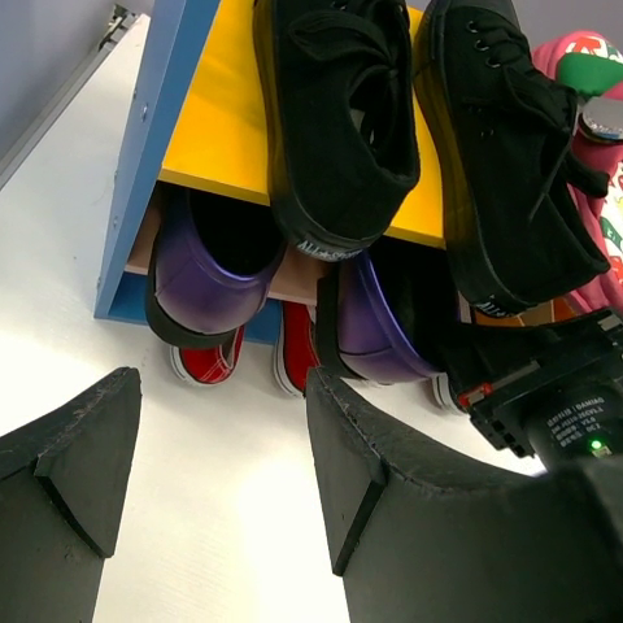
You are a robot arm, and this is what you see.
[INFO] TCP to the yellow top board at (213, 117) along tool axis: 18.9 centimetres
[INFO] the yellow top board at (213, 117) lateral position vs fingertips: 1.0 centimetres left
